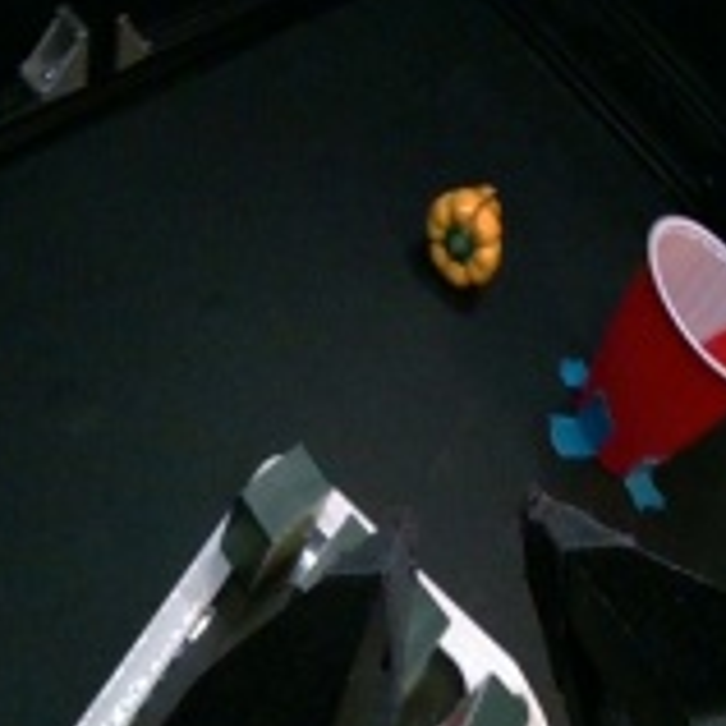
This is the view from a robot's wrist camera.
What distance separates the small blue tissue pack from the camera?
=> I can't see the small blue tissue pack here.
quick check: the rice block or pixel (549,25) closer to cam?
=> I can't see the rice block here.
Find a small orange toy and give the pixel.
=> (466,241)
